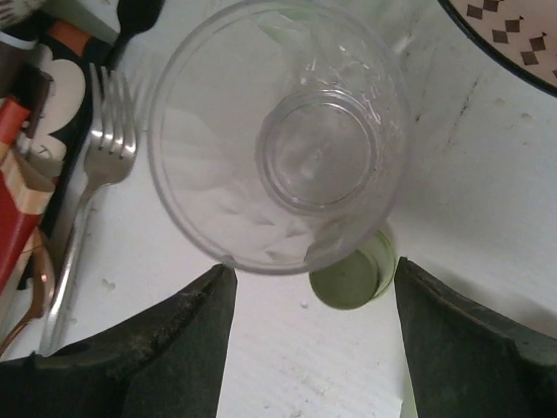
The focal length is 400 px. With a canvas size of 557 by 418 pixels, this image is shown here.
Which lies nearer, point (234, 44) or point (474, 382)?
point (474, 382)

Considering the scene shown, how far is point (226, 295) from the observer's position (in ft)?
0.432

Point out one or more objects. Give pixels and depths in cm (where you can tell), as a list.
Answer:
- fork (99, 166): 19.5 cm
- clear glass (282, 136)

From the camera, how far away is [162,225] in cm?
19.5

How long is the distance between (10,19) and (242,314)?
0.162m

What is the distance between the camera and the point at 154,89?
19.2cm

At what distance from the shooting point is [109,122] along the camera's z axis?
19.1 centimetres

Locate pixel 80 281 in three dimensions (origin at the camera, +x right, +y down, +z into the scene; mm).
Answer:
(-104, 38, 210)

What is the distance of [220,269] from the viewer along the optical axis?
13.2cm

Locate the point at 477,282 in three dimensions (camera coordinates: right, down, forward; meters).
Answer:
(0.082, 0.030, 0.159)

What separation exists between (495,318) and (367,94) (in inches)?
4.21

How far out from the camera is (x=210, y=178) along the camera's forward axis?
0.186m

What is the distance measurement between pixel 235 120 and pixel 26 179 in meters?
0.102

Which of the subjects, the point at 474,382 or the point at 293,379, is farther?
the point at 293,379

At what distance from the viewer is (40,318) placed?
21.0 cm

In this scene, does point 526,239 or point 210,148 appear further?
point 210,148

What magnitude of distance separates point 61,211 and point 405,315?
0.177m

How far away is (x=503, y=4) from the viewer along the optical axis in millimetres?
136
